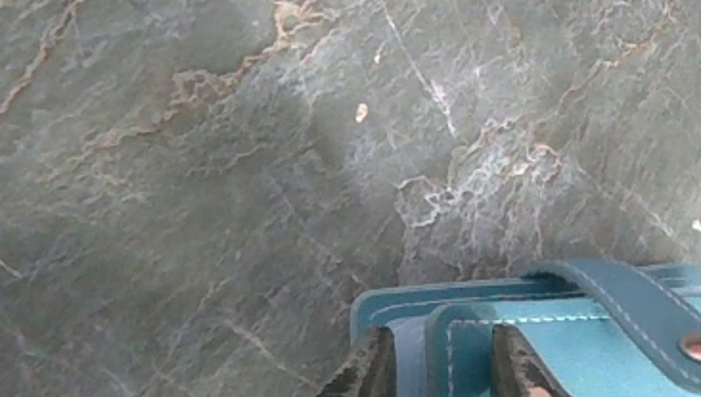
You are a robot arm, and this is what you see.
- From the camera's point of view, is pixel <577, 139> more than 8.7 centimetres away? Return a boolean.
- true
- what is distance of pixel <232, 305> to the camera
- 15.1 centimetres
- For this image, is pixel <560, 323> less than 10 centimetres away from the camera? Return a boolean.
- false
